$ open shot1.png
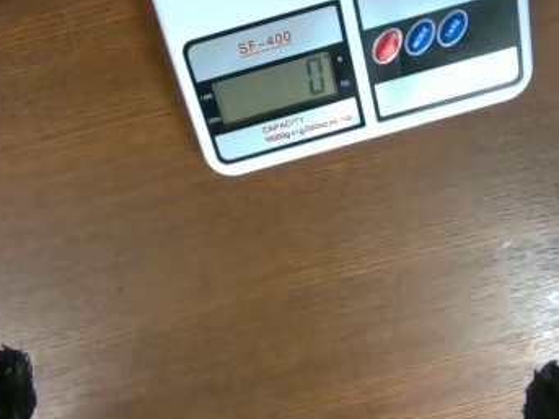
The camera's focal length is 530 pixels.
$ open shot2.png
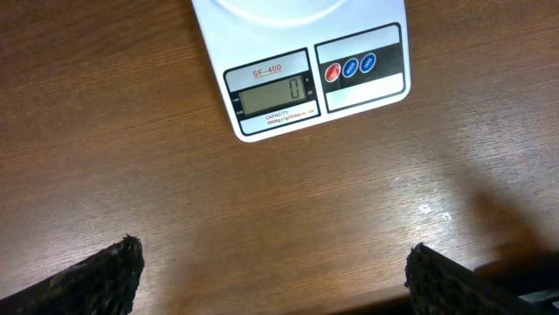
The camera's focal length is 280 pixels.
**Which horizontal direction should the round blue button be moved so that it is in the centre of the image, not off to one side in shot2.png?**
left

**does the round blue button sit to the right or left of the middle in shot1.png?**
right

